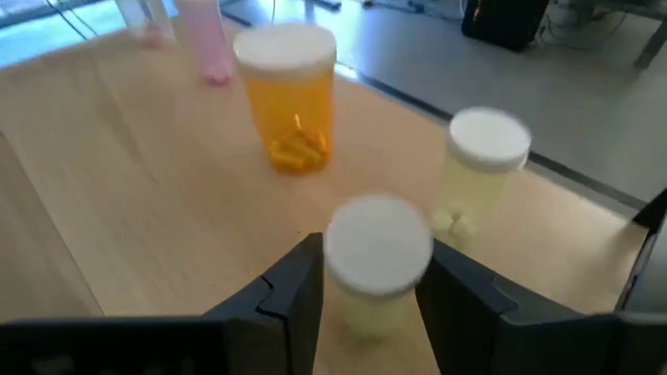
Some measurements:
[request] How much distance separates the camera from the small yellowish bottle at (377, 259)?
[reply] The distance from the camera to the small yellowish bottle at (377, 259) is 87 millimetres.
